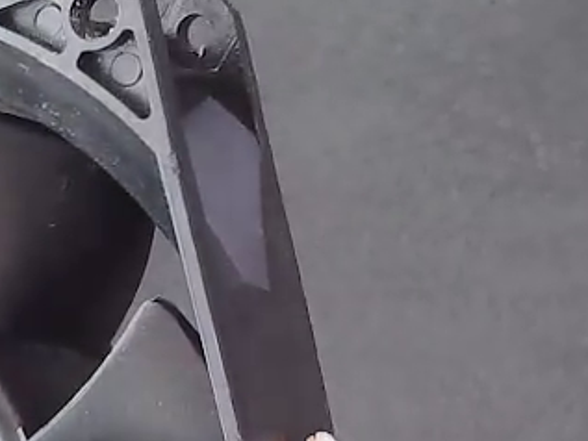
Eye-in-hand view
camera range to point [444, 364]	12 inches
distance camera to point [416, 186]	12 inches
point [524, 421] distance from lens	12 inches
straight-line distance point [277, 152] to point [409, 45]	2 inches
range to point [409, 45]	13 inches
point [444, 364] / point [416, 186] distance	2 inches
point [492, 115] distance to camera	12 inches
